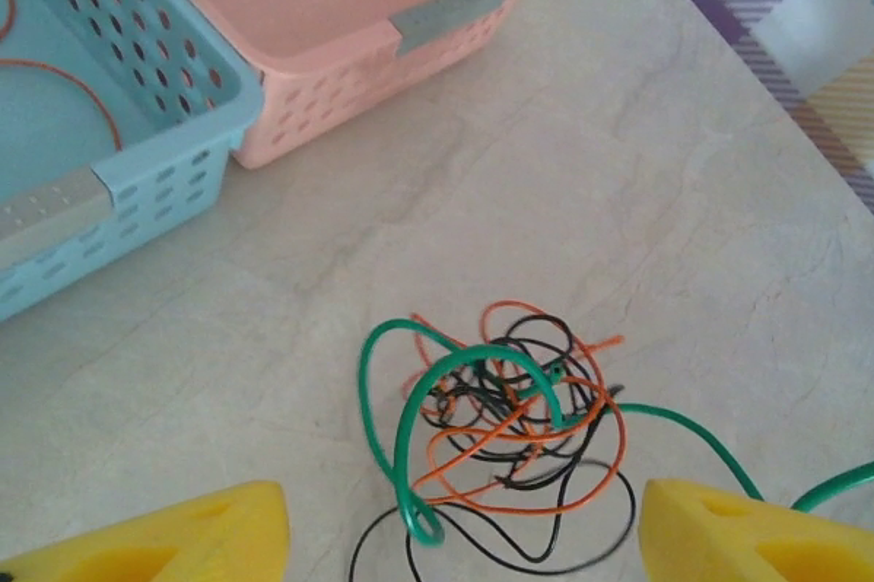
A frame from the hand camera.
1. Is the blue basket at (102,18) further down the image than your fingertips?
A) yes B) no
B) no
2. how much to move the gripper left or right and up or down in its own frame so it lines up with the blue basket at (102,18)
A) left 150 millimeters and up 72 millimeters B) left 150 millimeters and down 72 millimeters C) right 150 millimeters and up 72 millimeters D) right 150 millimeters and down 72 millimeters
A) left 150 millimeters and up 72 millimeters
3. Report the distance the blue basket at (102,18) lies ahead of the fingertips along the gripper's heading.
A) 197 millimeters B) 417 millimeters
A) 197 millimeters
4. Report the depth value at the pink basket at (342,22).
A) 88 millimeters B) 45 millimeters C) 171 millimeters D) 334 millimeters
D) 334 millimeters
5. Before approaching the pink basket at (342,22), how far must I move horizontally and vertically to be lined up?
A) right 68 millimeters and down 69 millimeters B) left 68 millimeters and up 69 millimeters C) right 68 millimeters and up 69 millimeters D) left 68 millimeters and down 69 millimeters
B) left 68 millimeters and up 69 millimeters
